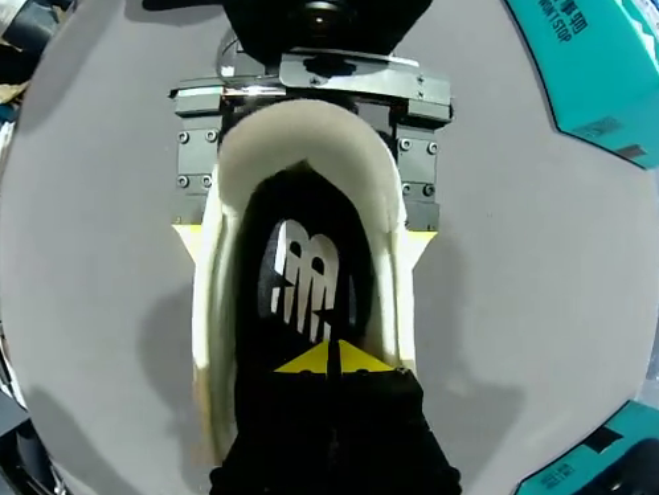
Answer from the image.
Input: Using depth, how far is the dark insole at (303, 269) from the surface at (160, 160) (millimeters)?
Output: About 133 mm, straight-line.
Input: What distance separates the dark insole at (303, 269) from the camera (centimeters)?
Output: That's 12.7 cm.
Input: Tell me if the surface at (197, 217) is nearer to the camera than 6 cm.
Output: nope
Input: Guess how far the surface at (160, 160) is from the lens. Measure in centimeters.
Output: It's roughly 16.4 cm from the lens.
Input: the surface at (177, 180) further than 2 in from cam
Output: yep
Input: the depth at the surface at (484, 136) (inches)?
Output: It's roughly 7.2 in from the lens.
